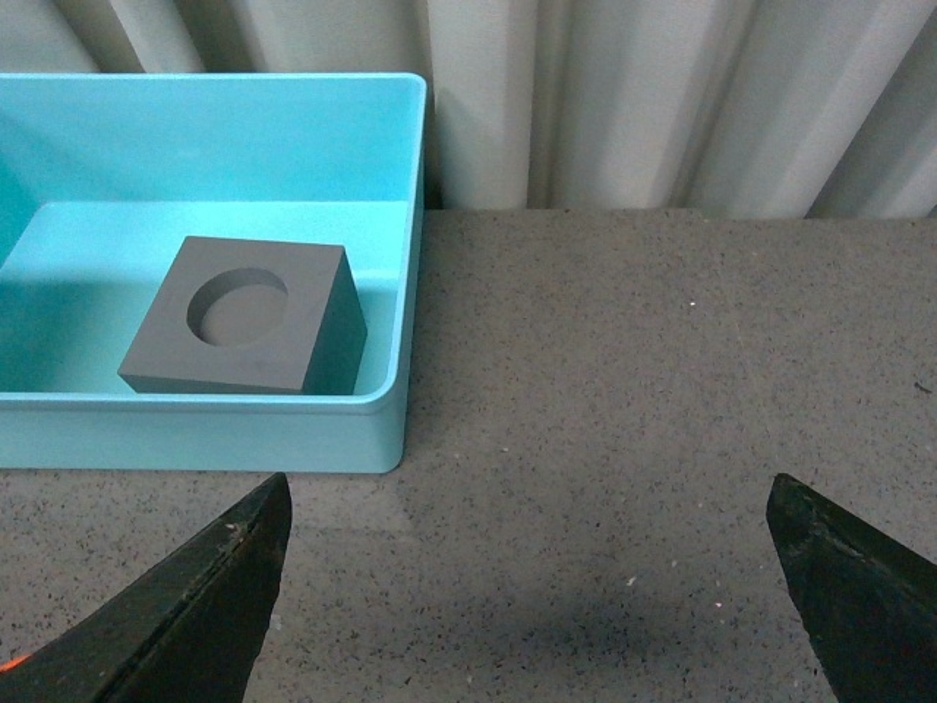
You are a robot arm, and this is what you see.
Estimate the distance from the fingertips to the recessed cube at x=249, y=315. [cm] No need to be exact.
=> 24
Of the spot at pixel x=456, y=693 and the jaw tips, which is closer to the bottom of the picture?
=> the spot at pixel x=456, y=693
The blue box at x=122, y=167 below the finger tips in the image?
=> no
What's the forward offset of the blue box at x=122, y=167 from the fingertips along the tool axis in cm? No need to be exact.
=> 36
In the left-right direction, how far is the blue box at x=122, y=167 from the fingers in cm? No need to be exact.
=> left 26
